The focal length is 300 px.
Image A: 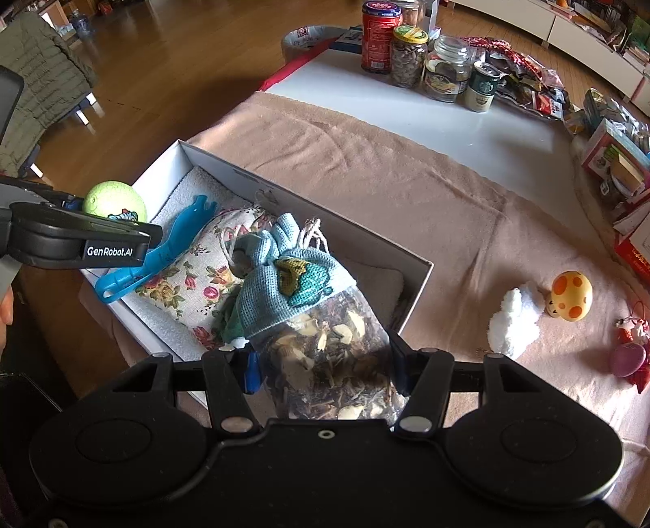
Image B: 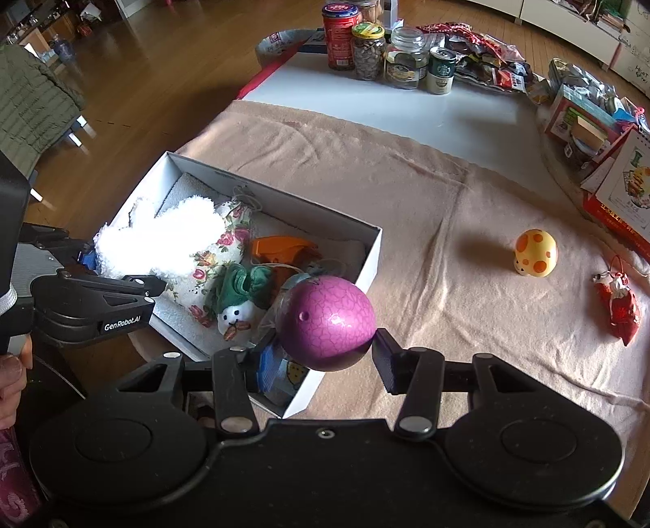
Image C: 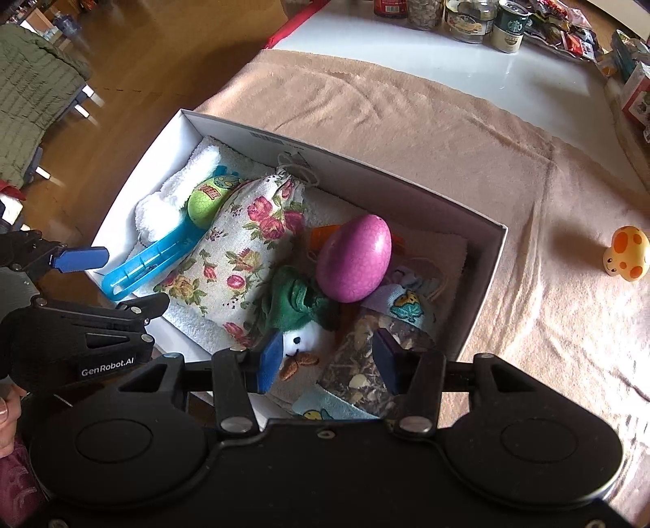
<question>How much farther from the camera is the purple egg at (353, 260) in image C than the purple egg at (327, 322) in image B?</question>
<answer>80 mm.</answer>
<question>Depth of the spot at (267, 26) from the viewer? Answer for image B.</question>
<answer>~1486 mm.</answer>
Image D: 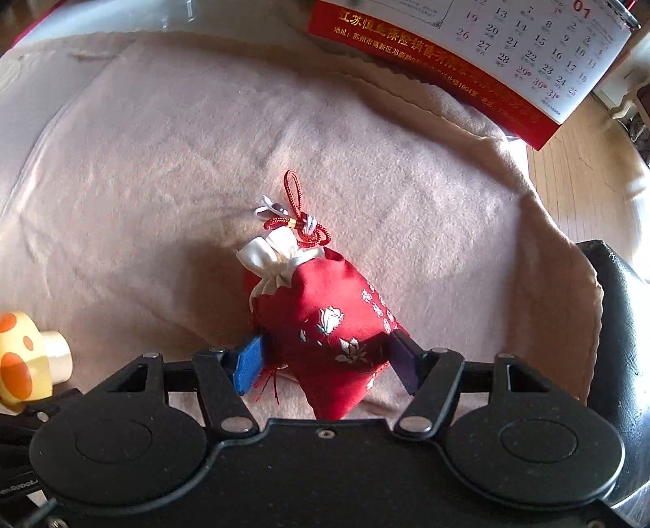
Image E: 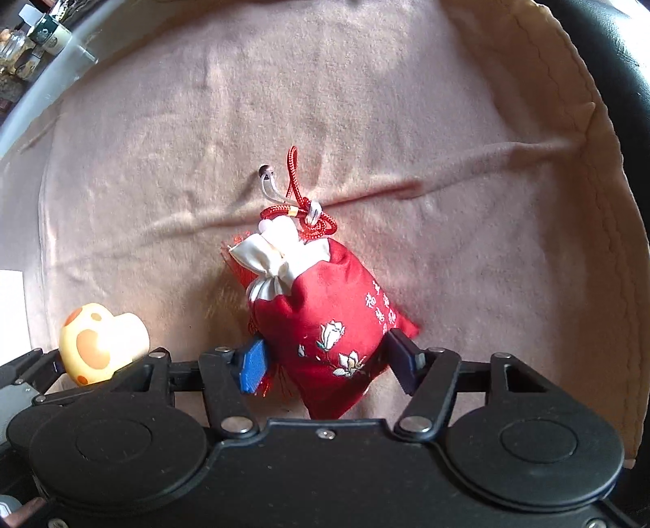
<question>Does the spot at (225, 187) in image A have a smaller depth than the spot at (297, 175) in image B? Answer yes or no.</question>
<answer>Yes.</answer>
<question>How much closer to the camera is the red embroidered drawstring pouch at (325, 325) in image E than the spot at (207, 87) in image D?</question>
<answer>83 mm.</answer>
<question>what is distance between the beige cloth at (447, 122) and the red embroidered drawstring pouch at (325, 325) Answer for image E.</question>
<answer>~150 mm.</answer>
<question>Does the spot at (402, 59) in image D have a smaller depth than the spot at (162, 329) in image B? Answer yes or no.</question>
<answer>Yes.</answer>
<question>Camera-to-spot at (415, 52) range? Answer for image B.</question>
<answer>~406 mm.</answer>
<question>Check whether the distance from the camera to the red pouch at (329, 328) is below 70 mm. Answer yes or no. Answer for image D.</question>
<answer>No.</answer>
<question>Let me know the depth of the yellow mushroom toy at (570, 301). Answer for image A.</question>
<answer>~251 mm.</answer>
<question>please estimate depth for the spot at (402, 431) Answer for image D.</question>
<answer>~56 mm.</answer>
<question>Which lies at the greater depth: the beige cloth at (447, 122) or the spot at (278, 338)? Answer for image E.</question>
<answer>The beige cloth at (447, 122).</answer>
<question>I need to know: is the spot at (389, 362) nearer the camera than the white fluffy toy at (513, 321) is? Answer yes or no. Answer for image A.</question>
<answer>Yes.</answer>
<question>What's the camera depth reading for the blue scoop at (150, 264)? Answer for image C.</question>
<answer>~239 mm.</answer>
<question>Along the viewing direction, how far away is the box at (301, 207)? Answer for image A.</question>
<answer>~264 mm.</answer>
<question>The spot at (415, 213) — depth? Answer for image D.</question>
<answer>~195 mm.</answer>
